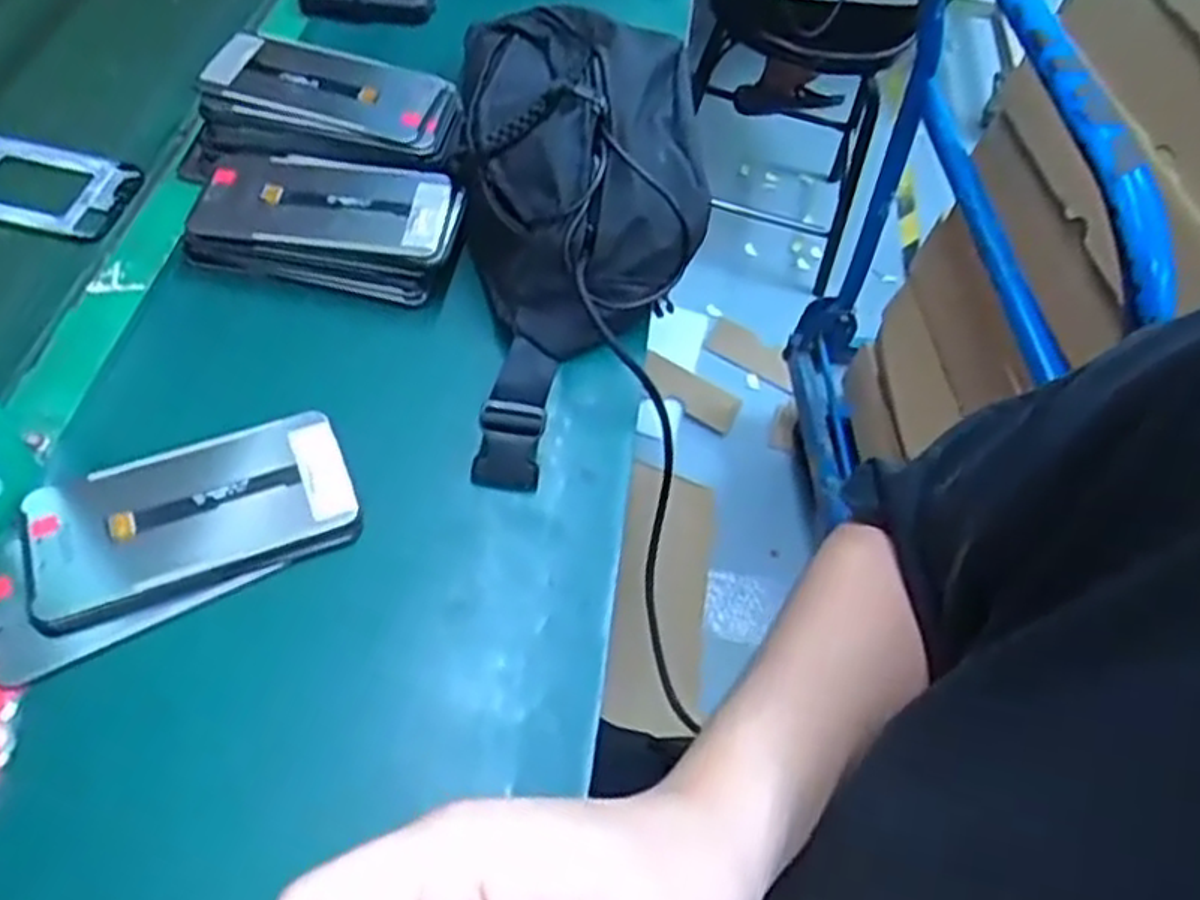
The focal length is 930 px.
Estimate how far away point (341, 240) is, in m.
0.562
